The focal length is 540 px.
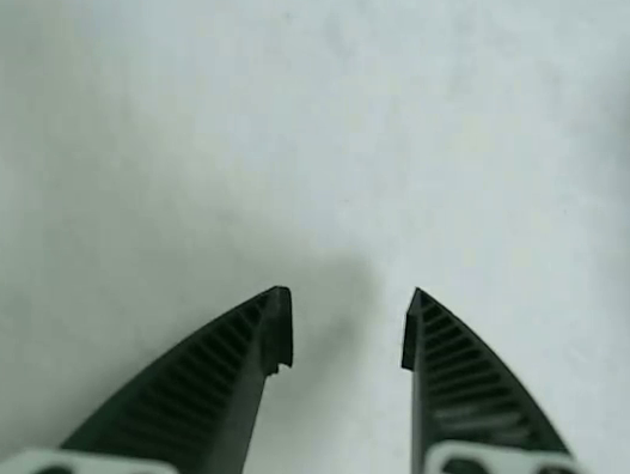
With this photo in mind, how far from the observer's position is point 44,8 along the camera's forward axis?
0.509ft

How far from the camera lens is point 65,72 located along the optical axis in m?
0.15

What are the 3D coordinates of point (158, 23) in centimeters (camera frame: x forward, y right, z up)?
(15.7, -4.6, 6.2)

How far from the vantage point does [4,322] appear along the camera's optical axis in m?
0.15

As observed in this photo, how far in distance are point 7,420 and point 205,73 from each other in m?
0.11

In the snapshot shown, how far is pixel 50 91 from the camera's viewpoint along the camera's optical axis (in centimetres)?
15.4

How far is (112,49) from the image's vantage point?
0.15m

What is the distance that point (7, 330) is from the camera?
150 millimetres

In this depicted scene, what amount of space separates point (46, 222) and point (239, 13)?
82mm

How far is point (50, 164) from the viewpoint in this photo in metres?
0.15

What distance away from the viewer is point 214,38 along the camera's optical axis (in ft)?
0.52

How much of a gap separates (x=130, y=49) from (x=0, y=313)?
3.26 inches

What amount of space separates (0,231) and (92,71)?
0.171 ft

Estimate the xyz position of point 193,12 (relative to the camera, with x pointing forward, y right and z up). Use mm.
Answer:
(157, -36, 66)

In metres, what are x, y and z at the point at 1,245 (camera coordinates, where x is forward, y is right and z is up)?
(0.151, -0.088, -0.002)

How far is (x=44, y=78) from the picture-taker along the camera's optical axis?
154 millimetres
